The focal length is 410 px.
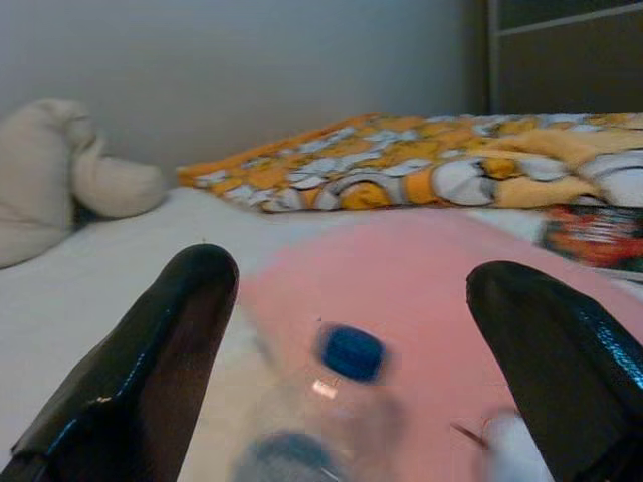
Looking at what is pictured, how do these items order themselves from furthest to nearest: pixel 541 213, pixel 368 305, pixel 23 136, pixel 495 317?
1. pixel 23 136
2. pixel 541 213
3. pixel 368 305
4. pixel 495 317

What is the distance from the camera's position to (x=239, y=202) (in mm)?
896

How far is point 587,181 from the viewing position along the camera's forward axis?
586mm

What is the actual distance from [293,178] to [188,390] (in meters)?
0.906

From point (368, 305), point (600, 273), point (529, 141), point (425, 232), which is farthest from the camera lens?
point (529, 141)

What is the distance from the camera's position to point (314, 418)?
0.645ft

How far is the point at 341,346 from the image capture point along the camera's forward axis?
0.541ft

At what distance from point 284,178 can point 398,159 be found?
0.270m

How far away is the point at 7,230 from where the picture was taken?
85.0 cm

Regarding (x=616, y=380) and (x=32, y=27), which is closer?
(x=616, y=380)

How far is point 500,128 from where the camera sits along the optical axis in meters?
0.994

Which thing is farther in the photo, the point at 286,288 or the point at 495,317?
the point at 286,288

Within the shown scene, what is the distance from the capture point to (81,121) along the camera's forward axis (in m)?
0.926

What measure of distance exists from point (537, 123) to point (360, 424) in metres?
0.980

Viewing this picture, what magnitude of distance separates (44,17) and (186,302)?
1.169 m

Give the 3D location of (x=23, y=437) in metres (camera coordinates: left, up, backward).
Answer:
(0.041, -0.027, -0.055)

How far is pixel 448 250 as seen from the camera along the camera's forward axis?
0.928 ft

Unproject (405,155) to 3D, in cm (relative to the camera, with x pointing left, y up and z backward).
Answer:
(-18.4, 20.2, -95.5)

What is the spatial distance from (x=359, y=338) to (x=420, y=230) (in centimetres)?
17.0

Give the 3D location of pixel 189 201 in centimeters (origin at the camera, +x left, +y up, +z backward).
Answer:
(33.8, 9.8, -100.0)

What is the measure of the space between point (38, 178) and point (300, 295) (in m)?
0.853

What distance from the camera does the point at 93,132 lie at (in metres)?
0.954

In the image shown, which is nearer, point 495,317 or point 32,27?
point 495,317
